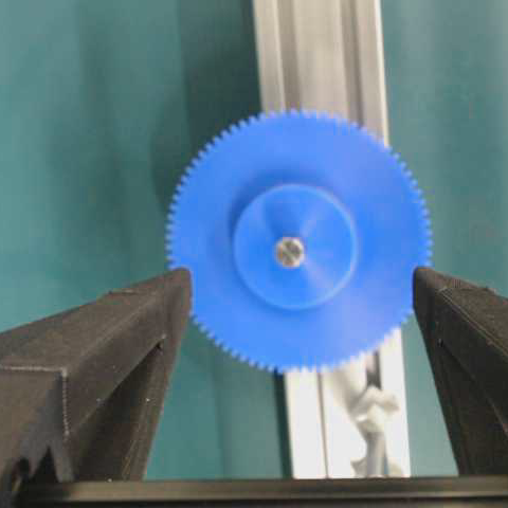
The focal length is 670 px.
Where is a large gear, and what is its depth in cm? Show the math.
Pixel: (298, 241)
Edges: (249, 120), (350, 358)
Size in pixels = √((350 − 249)² + (358 − 120)²) = 259 px
Actual size ≈ 12.3 cm
Distance = focal length × actual size ÷ size in pixels = 670 × 12.3 ÷ 259 = 31.8 cm
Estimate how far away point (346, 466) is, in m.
0.355
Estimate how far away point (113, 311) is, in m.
0.128
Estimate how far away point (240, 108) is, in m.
0.363
